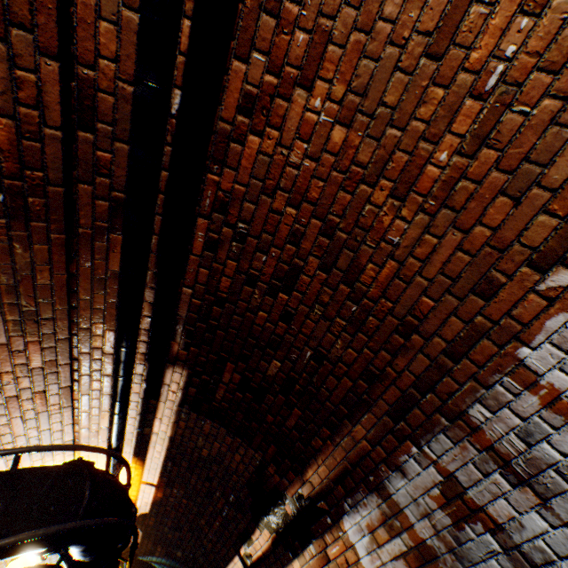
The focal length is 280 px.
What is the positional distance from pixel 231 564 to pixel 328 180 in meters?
5.19

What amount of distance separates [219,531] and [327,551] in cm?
223

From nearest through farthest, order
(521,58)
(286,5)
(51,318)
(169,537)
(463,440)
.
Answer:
(521,58)
(286,5)
(463,440)
(51,318)
(169,537)

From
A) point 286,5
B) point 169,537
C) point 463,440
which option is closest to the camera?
point 286,5

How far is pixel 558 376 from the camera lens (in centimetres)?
130

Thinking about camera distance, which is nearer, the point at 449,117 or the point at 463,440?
the point at 449,117

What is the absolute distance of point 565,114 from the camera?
46.8 inches

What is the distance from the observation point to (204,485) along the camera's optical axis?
12.3ft

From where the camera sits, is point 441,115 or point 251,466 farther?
point 251,466

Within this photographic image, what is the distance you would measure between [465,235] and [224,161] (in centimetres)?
147

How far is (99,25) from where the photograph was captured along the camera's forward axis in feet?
4.61

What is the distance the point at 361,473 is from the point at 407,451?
1.66 feet

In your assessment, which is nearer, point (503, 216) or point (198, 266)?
point (503, 216)

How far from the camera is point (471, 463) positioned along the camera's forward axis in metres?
1.59

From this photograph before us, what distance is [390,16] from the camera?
1359mm

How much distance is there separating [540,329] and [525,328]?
51 mm

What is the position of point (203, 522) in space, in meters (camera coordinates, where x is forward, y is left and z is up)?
(4.15, 1.17, -3.48)

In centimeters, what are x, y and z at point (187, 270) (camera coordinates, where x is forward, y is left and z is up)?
(223, 76, 11)

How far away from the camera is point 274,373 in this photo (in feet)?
8.27

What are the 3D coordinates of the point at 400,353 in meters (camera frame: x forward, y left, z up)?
(1.84, -0.75, -0.45)

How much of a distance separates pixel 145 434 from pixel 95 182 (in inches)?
118

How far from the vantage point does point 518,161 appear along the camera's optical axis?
1.31m

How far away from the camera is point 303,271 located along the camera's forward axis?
2.04 meters
